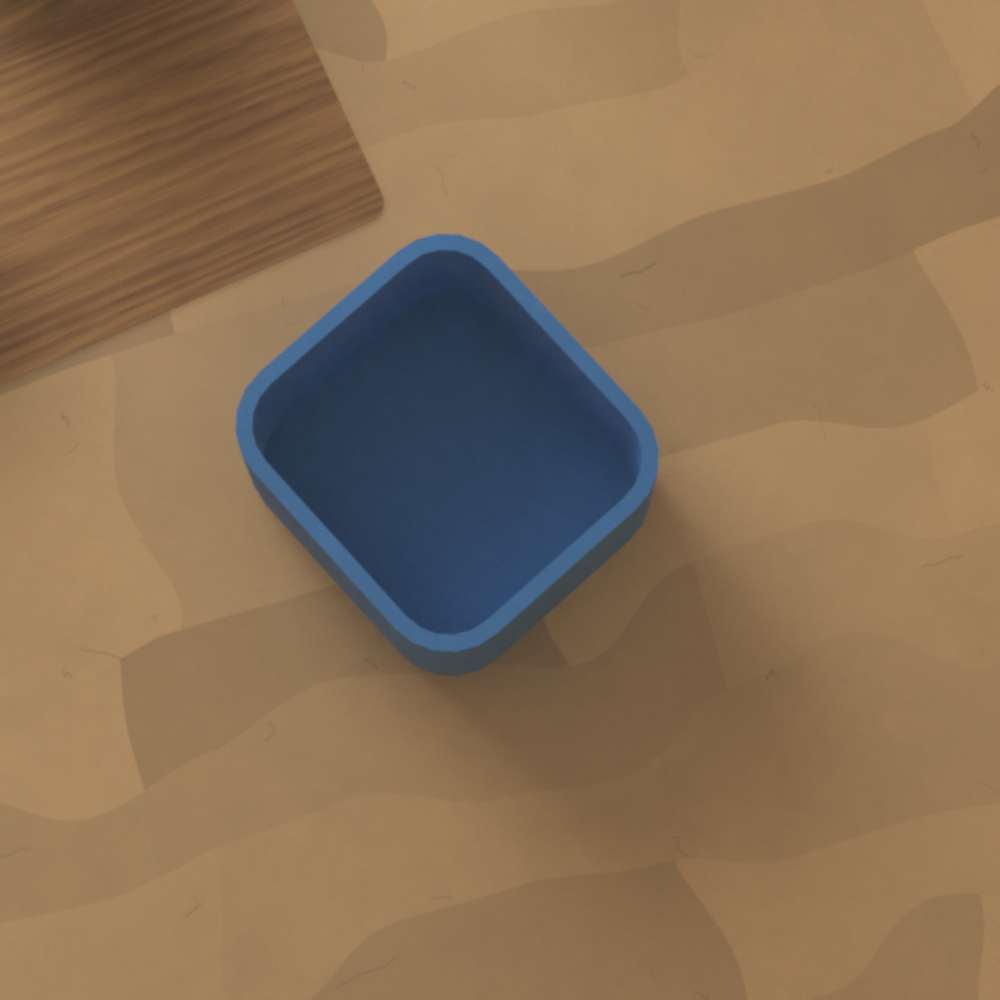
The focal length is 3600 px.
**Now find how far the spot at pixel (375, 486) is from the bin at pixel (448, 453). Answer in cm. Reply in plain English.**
3 cm or so.

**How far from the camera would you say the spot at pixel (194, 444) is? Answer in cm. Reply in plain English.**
That's 143 cm.

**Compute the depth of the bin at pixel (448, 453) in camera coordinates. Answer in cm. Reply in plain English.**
About 143 cm.

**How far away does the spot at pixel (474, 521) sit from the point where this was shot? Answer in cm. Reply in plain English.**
It's about 142 cm away.

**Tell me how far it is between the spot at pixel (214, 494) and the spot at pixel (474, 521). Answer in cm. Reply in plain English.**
10 cm or so.

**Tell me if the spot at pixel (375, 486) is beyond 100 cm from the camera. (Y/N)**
Y.

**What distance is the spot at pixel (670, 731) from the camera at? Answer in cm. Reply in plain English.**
Its depth is about 141 cm.

